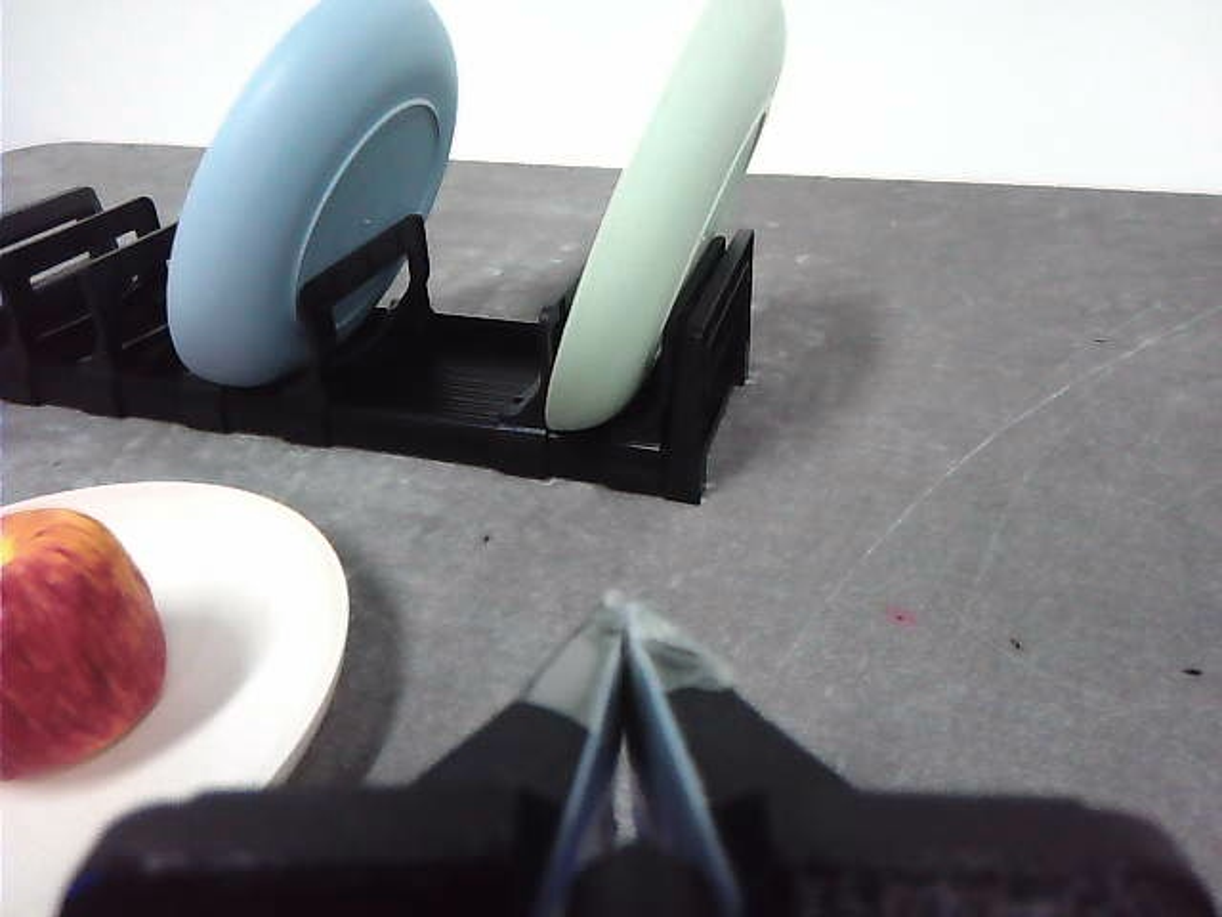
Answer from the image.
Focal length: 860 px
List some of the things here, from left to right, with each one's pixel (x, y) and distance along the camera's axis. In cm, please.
1. red apple: [83, 644], 23.4 cm
2. black dish rack: [83, 283], 40.1 cm
3. white plate: [251, 598], 30.7 cm
4. blue plate: [344, 130], 33.0 cm
5. white plate: [686, 170], 27.6 cm

